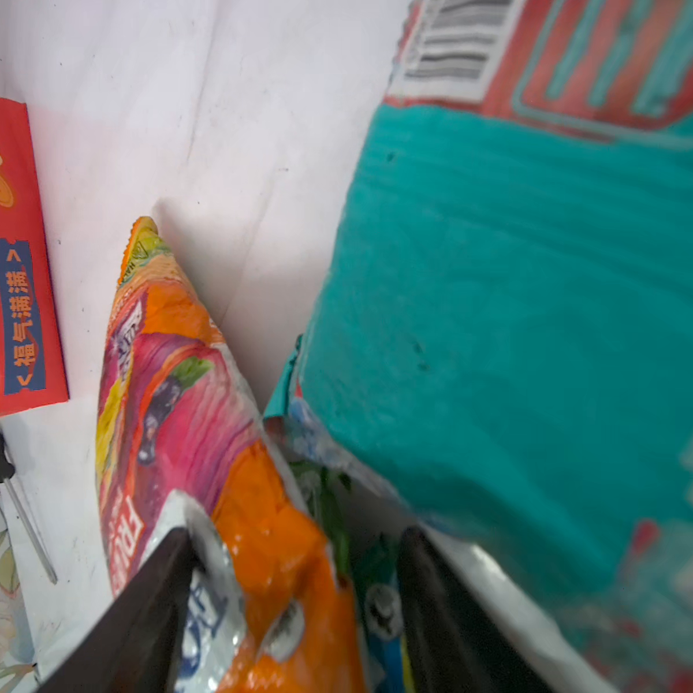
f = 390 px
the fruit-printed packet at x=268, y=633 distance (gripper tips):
0.7 in.
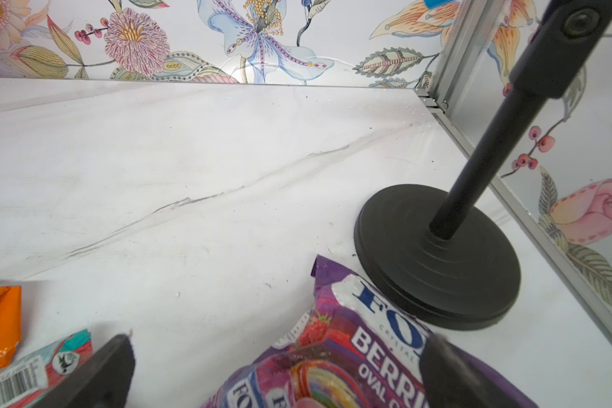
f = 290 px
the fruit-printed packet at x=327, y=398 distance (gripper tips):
2.0 in.
